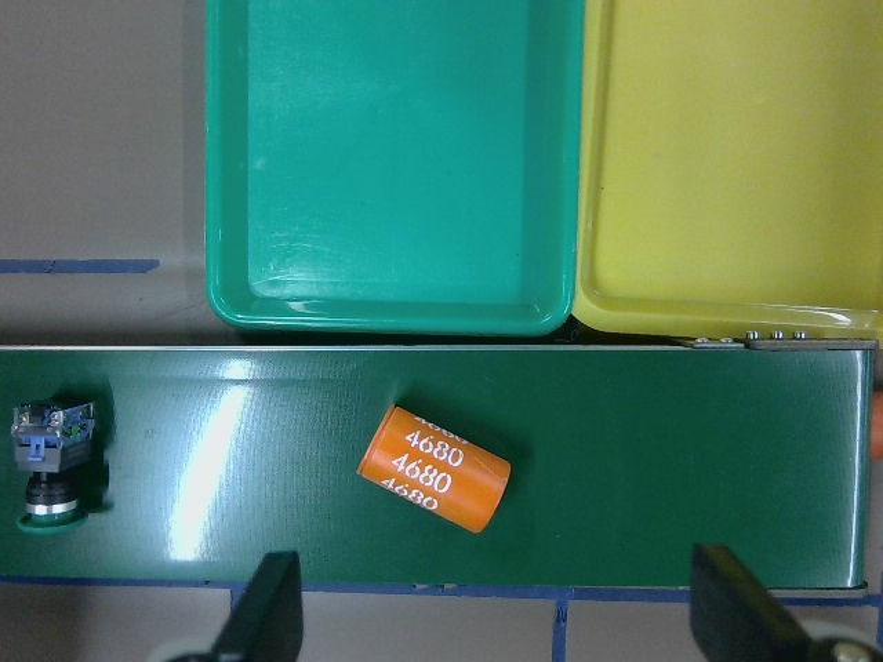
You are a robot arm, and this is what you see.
<question>How deep is the orange cylinder at (x=428, y=465) relative to the fingertips, in the gripper's pointing direction, in centimeters? Leave out the unit.</question>
<answer>21.4</answer>
<question>The gripper needs to line up with the orange cylinder at (x=428, y=465); what side-to-side move does that take, in centimeters? Leave out the unit. Count left as positive.</question>
<answer>2.2</answer>
